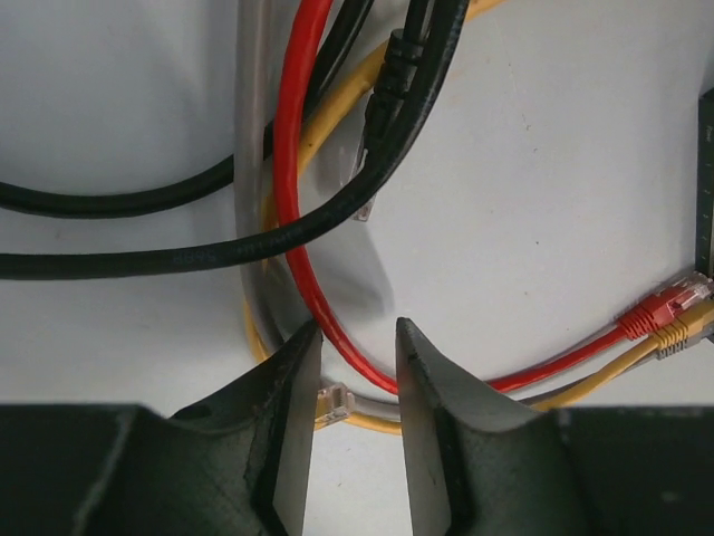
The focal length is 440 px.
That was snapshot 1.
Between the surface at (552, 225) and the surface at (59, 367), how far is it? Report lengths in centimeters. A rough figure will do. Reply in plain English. 17 cm or so.
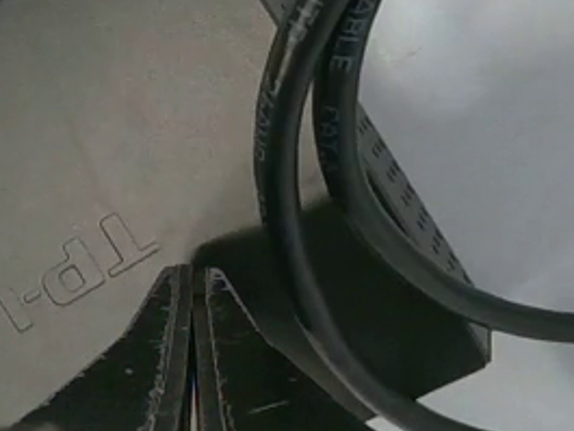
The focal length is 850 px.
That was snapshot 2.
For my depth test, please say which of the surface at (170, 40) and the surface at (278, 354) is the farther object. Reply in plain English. That would be the surface at (170, 40).
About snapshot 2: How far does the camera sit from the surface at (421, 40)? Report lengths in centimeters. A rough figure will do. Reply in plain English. Close to 15 cm.
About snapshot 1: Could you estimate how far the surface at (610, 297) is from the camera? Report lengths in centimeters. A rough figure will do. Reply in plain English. That's 20 cm.
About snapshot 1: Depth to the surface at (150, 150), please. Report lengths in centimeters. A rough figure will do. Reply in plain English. Around 10 cm.
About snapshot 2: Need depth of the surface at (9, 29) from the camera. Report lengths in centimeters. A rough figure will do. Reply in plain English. Estimated at 14 cm.
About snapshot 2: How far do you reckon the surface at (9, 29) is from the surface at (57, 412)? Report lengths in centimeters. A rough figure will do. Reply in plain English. The distance is about 8 cm.
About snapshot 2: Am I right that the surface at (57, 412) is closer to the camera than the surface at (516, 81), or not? Yes.
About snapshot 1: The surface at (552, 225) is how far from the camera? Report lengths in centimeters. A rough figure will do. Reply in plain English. It's about 16 cm away.
